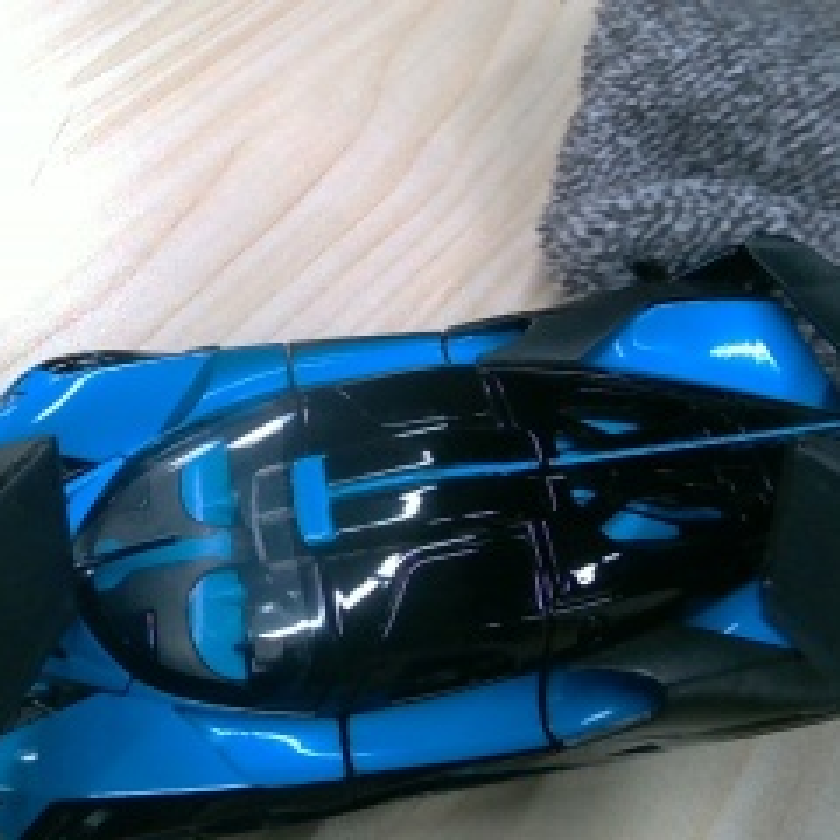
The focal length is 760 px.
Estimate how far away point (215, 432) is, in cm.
10.7
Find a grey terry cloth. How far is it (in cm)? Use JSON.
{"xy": [768, 124], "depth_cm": 12.4}
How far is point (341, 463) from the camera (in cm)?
9.4
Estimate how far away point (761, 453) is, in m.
0.10
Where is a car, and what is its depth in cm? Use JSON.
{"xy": [418, 533], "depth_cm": 9.0}
